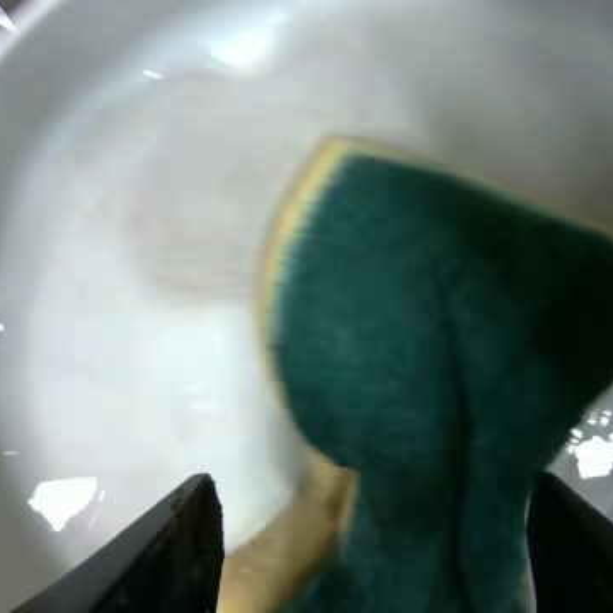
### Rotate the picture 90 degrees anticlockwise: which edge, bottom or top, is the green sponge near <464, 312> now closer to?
top

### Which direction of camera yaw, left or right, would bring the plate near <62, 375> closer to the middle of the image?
left

